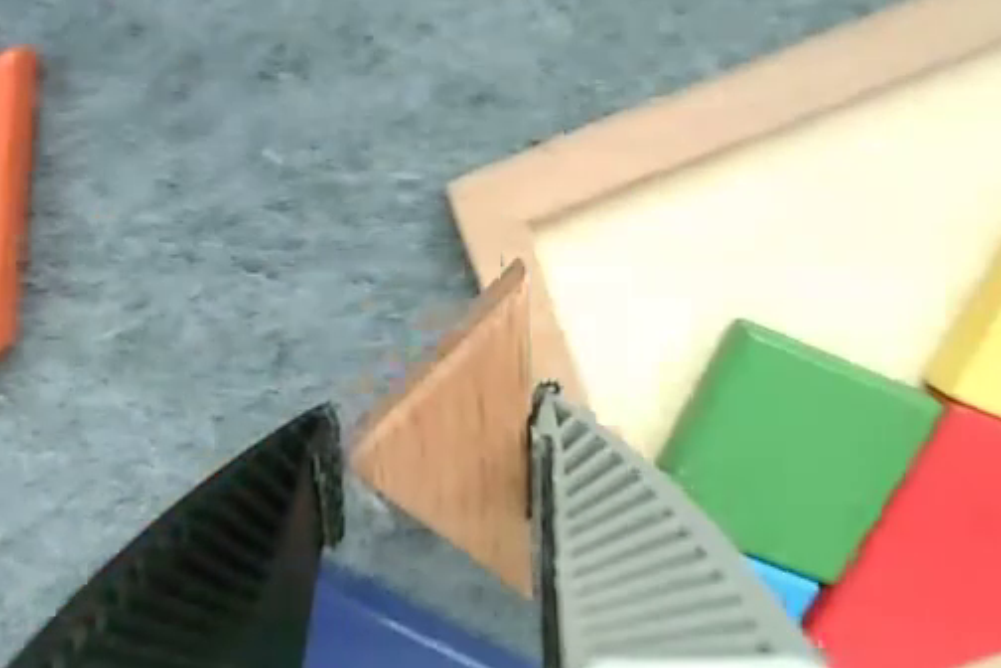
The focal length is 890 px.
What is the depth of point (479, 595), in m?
0.163
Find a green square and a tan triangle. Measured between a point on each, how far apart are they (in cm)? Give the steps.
Green square: at (791, 446), depth: about 14.3 cm
Tan triangle: at (437, 448), depth: about 11.9 cm
Offset in the image plane: about 5.7 cm
Depth offset = 14.3 - 11.9 = 2.4 cm
Distance = sqrt(offset in the image plane^2 + depth offset^2) = sqrt(5.7^2 + 2.4^2) = 6.2 cm
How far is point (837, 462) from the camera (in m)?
0.144
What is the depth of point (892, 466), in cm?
14.4
